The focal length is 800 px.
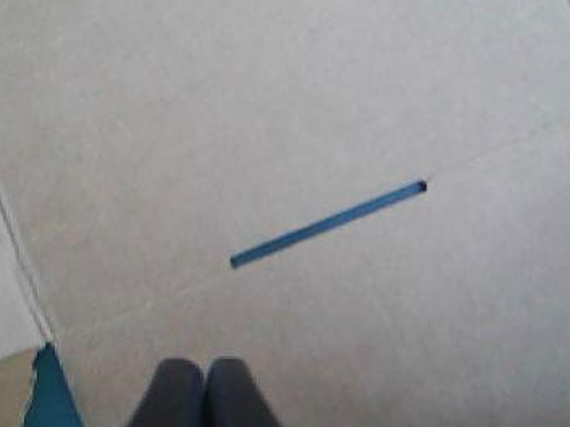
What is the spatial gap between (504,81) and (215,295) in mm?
102

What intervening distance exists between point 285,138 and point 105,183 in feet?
0.182

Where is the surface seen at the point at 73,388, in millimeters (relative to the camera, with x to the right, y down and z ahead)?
(-64, 53, 237)

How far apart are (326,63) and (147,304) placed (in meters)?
0.089

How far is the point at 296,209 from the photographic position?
23.6 cm

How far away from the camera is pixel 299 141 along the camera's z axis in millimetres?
235

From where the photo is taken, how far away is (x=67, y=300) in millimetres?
237

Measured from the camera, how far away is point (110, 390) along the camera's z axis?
23.7cm

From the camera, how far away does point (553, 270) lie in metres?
0.235

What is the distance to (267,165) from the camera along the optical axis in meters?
0.235

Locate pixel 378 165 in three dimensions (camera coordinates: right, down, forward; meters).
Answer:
(0.027, -0.014, 0.235)

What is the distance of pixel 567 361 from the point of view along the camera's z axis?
0.773ft

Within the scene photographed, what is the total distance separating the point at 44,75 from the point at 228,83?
0.184 feet

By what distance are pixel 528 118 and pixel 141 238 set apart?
0.380 ft

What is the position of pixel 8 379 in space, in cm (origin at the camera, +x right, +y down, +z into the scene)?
(-7.9, 4.7, 22.2)

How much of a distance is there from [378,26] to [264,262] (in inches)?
2.98

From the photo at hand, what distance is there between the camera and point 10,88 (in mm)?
236

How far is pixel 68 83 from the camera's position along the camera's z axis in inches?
9.27
